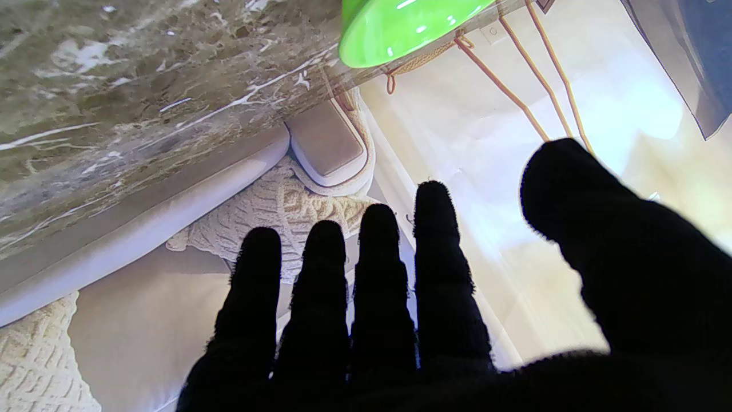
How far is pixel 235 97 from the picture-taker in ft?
0.97

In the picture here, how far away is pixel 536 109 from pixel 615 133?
0.20m

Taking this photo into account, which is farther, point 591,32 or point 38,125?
point 591,32

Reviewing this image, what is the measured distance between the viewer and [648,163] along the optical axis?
62.5 cm

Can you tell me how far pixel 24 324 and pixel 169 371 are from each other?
25.5cm

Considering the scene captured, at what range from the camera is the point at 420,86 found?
534 mm

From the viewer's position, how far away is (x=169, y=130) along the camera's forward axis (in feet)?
0.97

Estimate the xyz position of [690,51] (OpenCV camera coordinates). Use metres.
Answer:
(0.739, -0.344, 0.695)

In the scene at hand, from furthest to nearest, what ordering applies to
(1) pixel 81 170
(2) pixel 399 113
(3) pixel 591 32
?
1. (3) pixel 591 32
2. (2) pixel 399 113
3. (1) pixel 81 170

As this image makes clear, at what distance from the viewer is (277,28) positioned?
0.715ft

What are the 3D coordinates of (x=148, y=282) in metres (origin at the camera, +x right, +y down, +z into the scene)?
(-0.316, 0.116, 0.447)

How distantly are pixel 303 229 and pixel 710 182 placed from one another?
841 mm

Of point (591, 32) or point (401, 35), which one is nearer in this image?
point (401, 35)

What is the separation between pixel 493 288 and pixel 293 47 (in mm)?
429

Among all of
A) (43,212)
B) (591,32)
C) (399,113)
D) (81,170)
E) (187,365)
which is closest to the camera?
(81,170)

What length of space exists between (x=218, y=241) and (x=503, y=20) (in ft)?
2.11

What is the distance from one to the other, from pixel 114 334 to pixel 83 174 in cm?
25.9

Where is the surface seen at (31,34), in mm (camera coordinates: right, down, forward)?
(-141, -70, 127)

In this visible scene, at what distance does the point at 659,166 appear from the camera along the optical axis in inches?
24.75

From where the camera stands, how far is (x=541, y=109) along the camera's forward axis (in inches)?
22.46

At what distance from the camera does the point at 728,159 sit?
660 millimetres

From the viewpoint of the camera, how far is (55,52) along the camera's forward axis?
0.467 ft

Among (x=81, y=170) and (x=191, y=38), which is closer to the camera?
(x=191, y=38)
